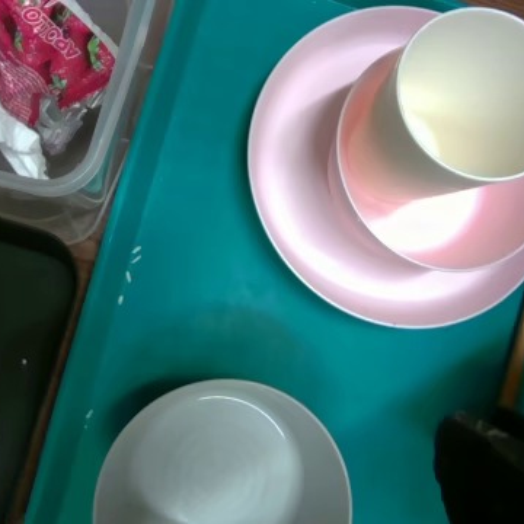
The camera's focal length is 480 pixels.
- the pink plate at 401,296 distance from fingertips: 209 millimetres
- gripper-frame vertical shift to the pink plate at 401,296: 65 millimetres down
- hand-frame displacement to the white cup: 126 millimetres right / 42 millimetres up / 166 millimetres forward
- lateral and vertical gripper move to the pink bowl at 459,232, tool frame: 146 millimetres right / 35 millimetres down
